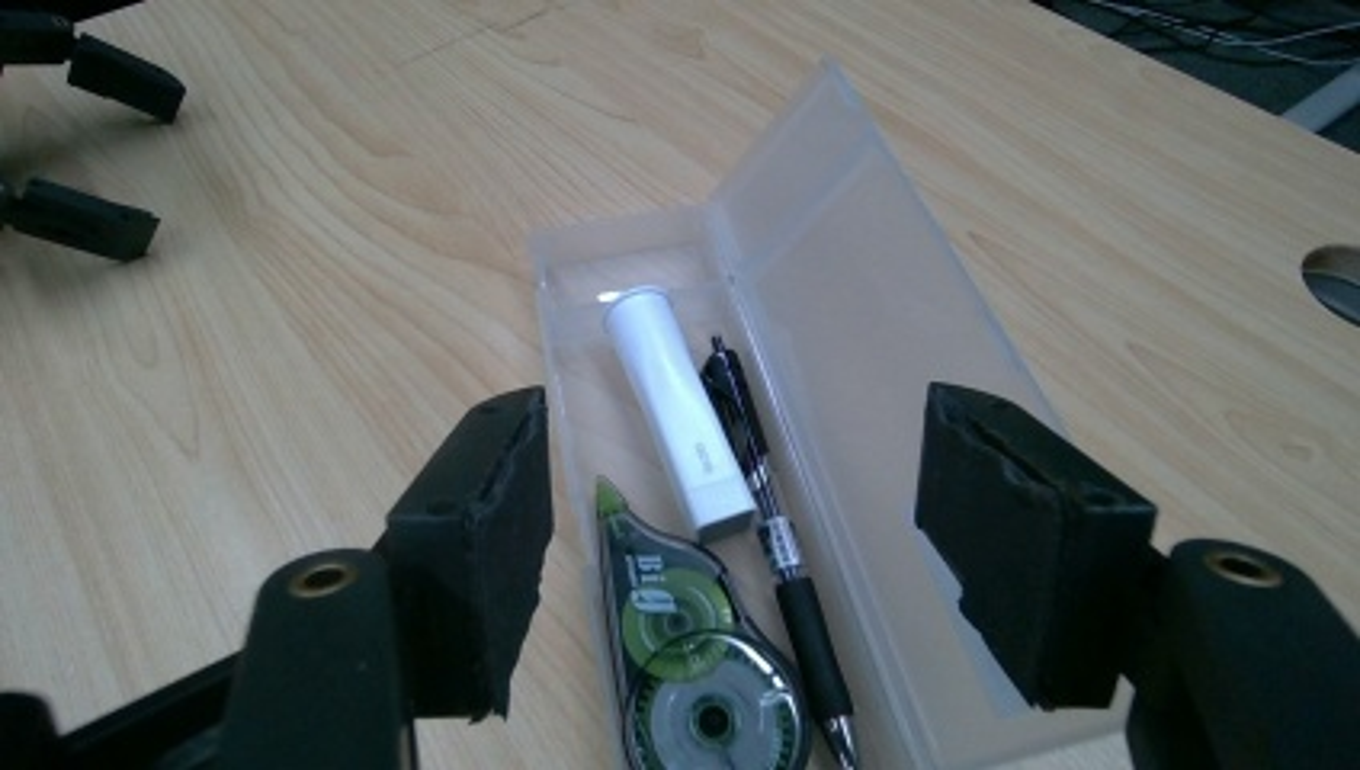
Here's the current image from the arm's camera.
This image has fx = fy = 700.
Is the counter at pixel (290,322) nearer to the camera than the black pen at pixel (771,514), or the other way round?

the black pen

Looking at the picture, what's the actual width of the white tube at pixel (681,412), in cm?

2.1 cm

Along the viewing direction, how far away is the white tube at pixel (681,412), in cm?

22.5 cm

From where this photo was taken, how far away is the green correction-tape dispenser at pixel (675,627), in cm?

19.0 cm

